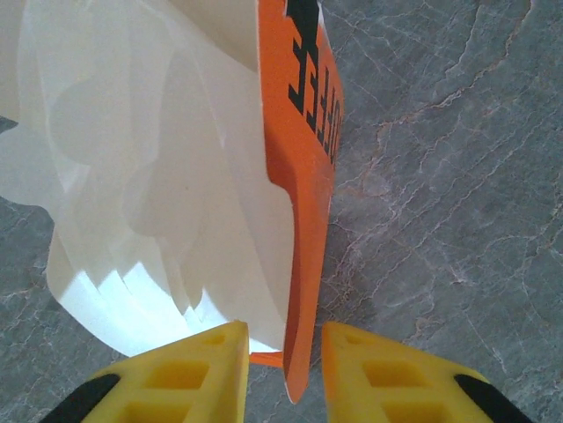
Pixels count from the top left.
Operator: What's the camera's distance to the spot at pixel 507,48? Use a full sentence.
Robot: From the viewpoint of this photo, the spot at pixel 507,48 is 17.1 centimeters away.
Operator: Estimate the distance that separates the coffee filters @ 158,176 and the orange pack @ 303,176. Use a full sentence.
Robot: The distance from the coffee filters @ 158,176 to the orange pack @ 303,176 is 12.0 centimeters.
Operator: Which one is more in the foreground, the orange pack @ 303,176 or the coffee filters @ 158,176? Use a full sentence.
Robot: From the camera's viewpoint, the closer of the orange pack @ 303,176 and the coffee filters @ 158,176 is the orange pack.
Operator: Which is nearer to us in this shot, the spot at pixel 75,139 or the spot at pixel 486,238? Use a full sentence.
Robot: Of the spot at pixel 486,238 and the spot at pixel 75,139, the one nearer the lens is the spot at pixel 486,238.
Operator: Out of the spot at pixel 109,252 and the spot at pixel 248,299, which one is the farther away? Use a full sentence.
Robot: Between the spot at pixel 109,252 and the spot at pixel 248,299, the object deeper in the scene is the spot at pixel 109,252.
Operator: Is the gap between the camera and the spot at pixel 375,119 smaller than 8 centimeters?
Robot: no
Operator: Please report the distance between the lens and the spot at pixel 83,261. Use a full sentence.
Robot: Relative to the camera, the spot at pixel 83,261 sits at a depth of 19.0 centimeters.
